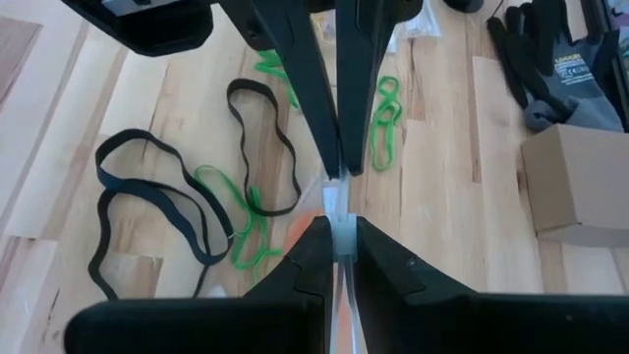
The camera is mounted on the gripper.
How far is the surface at (451, 41) beyond the surface at (202, 263) as seen from the camera?
Options: 13 cm | 7 cm | 4 cm | 2 cm
13 cm
How far is the surface at (216, 51) beyond the surface at (23, 180) as seen from the camera?
Options: 7 cm | 5 cm | 10 cm
7 cm
How far is the surface at (68, 74) beyond the surface at (472, 317) as seen from the camera?
Options: 28 cm | 57 cm | 40 cm
28 cm
Next, the distance between the surface at (68, 74) and the surface at (30, 164).
Options: 15 cm | 24 cm | 38 cm | 10 cm
10 cm
Depth to the surface at (30, 164), please.
Options: 49 cm | 29 cm | 84 cm
29 cm
